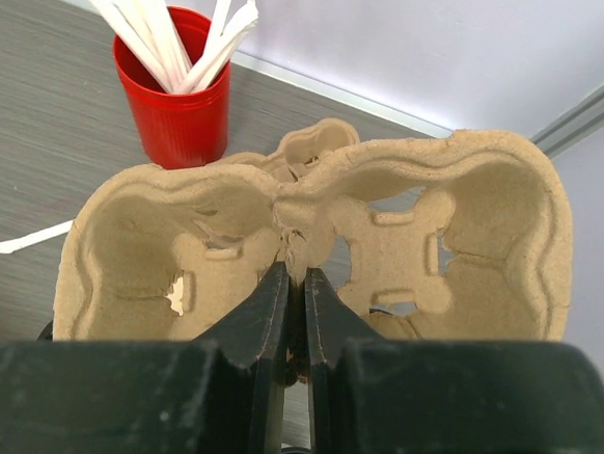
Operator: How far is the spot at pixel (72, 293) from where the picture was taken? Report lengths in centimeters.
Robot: The depth is 16.6 cm.
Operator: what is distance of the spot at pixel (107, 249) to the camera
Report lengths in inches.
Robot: The depth is 6.9 in.
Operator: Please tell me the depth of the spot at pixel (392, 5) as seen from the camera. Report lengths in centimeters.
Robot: Around 46.6 cm.
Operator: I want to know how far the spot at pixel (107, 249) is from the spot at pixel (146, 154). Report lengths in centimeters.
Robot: Looks like 35.1 cm.
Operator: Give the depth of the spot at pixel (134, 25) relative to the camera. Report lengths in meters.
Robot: About 0.367 m.
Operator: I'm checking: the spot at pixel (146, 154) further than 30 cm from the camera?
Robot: Yes.
